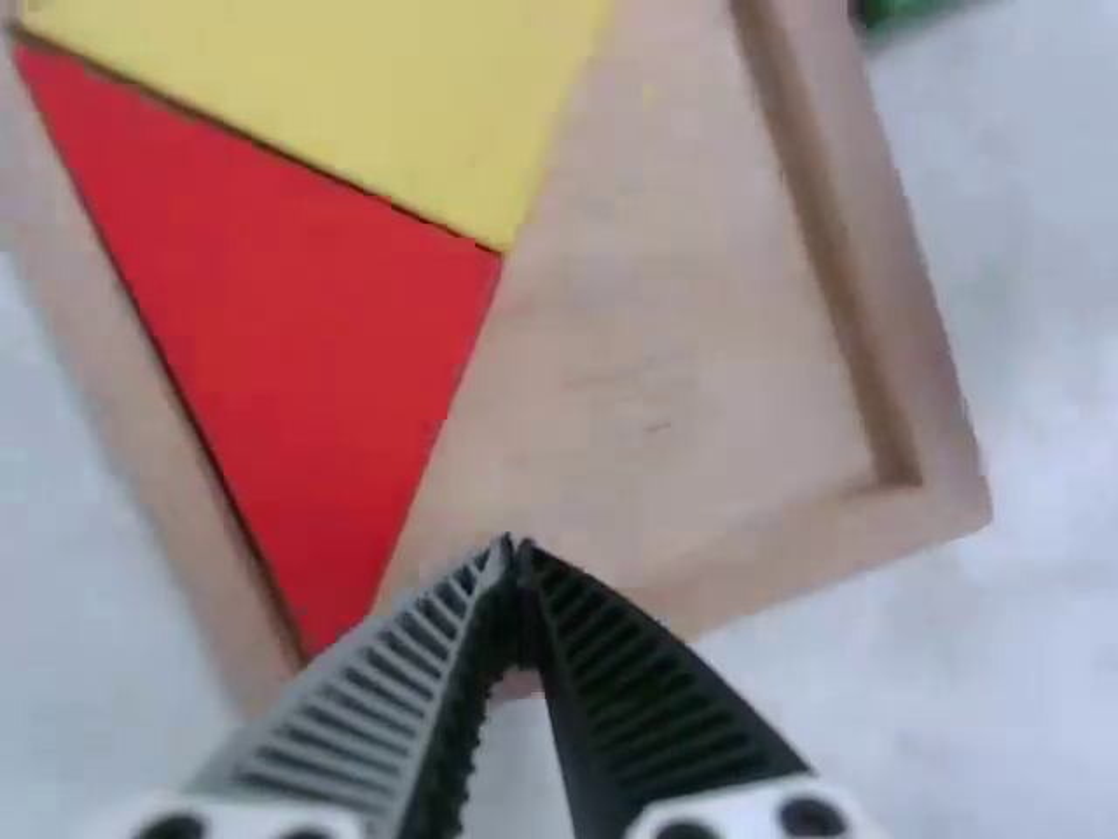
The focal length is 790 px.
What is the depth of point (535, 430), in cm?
12.0
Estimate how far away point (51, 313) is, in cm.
11.1
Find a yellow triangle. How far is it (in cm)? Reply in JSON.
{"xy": [421, 100], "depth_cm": 10.7}
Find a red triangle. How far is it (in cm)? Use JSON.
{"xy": [311, 315], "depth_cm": 11.2}
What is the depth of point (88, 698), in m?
0.12
